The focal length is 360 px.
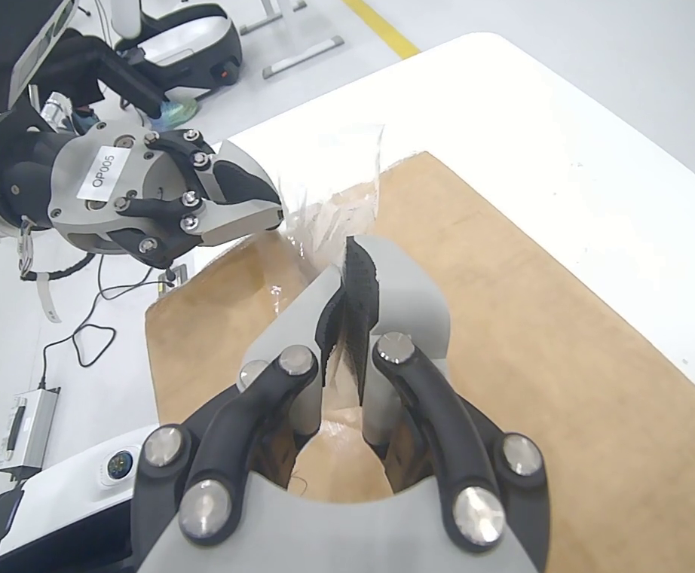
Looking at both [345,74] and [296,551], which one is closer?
[296,551]

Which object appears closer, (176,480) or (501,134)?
(176,480)

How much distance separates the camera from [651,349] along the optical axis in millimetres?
157

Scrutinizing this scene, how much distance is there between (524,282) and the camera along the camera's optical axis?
0.188 m

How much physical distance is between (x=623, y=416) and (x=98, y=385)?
4.667 ft

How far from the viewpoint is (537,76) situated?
50.0 cm

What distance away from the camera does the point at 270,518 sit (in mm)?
60

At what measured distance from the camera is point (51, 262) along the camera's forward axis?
5.174 feet

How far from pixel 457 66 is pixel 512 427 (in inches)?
23.31

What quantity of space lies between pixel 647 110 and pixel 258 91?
1698mm

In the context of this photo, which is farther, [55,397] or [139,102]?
[139,102]

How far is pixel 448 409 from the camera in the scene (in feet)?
0.227

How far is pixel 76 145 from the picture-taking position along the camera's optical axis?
0.634 feet

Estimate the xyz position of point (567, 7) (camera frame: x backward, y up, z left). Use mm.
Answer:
(-1530, 1296, -1024)

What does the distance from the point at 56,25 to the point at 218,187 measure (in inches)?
4.40

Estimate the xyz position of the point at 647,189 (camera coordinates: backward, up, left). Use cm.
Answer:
(-37.0, 10.4, -32.4)

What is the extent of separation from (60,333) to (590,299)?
1685 mm

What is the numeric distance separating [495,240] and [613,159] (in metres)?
0.321

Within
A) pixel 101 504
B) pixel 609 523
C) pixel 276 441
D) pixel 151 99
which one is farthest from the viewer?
pixel 151 99

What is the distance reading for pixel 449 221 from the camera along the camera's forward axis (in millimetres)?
220

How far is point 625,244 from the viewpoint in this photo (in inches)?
13.78

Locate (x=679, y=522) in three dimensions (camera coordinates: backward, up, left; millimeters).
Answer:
(-125, -88, -122)

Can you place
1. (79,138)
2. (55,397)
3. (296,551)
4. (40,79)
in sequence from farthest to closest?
(40,79)
(55,397)
(79,138)
(296,551)
